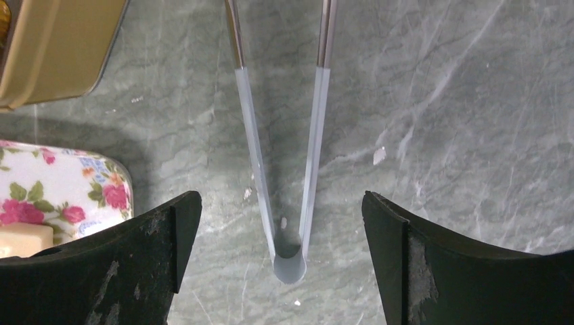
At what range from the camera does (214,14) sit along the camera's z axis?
0.16m

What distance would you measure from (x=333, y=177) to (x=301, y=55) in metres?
0.08

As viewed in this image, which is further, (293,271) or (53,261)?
(293,271)

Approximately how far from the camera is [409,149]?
185mm

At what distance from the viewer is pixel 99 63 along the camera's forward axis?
0.504 ft

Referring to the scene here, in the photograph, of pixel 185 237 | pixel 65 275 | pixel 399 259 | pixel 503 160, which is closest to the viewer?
pixel 65 275

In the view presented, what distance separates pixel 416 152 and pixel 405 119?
2.3cm

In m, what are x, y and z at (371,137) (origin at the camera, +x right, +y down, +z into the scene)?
(0.049, -0.014, 0.181)

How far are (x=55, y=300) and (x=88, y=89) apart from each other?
0.14 m

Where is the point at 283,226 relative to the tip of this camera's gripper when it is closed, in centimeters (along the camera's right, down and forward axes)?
(0.0, 2.5, 4.7)

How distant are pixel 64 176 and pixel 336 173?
16.5 cm

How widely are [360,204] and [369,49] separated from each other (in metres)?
0.10

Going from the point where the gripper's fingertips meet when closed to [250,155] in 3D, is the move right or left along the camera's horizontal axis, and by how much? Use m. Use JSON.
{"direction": "left", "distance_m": 0.020}

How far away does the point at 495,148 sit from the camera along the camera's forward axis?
18.8 centimetres

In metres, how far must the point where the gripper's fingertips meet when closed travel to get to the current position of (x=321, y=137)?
0.05

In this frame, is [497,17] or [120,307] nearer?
[120,307]

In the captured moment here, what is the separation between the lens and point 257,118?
0.570ft

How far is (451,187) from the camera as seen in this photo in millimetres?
194

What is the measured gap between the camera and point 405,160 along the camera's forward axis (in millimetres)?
187

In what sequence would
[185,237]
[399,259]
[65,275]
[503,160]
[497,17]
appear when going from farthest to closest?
1. [503,160]
2. [497,17]
3. [185,237]
4. [399,259]
5. [65,275]

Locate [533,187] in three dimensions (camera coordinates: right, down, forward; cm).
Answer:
(16.4, 1.8, 19.8)

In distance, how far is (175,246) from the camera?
0.405 feet

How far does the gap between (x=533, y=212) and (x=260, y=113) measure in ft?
0.66

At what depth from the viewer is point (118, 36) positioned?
0.513ft

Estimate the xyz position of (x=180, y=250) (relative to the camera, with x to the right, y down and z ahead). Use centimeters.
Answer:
(-4.9, 4.0, 12.9)

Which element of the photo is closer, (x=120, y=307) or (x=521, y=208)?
(x=120, y=307)

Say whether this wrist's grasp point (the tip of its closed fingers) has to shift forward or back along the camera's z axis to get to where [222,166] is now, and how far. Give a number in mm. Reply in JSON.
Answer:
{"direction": "forward", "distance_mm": 32}
